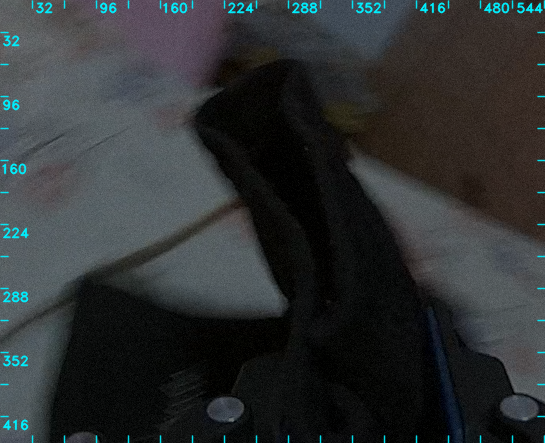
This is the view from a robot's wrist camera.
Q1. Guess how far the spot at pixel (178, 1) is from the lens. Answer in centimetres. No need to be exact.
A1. ~103 centimeters.

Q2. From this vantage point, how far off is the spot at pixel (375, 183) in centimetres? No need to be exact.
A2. ~59 centimeters.

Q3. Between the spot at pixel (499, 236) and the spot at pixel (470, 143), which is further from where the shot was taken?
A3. The spot at pixel (470, 143).

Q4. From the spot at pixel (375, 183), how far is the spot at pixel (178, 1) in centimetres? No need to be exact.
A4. ~72 centimeters.

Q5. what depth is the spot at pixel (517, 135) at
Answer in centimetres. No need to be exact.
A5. ~98 centimeters.

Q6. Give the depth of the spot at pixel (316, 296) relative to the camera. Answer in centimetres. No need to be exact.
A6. ~10 centimeters.

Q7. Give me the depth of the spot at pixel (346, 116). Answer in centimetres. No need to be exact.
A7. ~159 centimeters.

